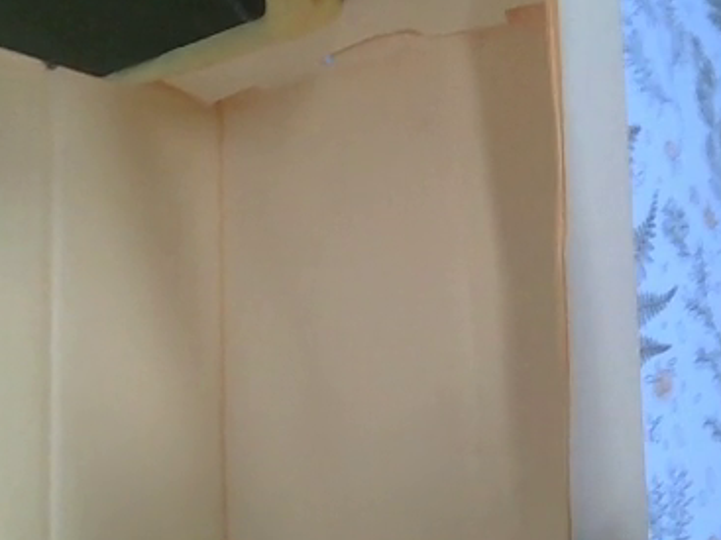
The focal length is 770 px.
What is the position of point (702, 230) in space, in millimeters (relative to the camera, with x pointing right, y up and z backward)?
(162, 19, -353)

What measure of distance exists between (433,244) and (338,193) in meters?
0.026

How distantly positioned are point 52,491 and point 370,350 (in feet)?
0.212

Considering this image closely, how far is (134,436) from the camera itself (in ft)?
0.518

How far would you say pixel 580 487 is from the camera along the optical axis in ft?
0.322

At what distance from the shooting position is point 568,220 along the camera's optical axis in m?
0.103

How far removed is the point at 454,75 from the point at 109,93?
0.073 m

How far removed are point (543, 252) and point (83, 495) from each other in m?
0.098

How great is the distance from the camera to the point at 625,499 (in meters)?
0.110

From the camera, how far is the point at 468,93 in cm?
13.6

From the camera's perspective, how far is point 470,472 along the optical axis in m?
0.131

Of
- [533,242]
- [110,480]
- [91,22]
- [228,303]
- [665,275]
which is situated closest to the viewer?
[91,22]

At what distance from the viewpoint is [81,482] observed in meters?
0.149

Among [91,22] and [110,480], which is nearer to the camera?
[91,22]

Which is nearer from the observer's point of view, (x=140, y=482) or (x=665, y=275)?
(x=140, y=482)

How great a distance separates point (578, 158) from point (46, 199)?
101mm

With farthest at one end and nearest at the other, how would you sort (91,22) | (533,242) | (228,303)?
(228,303) > (533,242) > (91,22)

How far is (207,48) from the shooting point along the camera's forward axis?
11.2cm

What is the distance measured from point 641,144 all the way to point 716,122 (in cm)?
7.9

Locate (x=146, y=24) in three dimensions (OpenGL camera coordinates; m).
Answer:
(-0.028, 0.032, -0.103)

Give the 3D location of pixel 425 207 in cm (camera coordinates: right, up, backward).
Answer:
(1.2, 1.2, -14.2)

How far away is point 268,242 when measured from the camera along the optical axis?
0.168 metres

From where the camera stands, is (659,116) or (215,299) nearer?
(215,299)
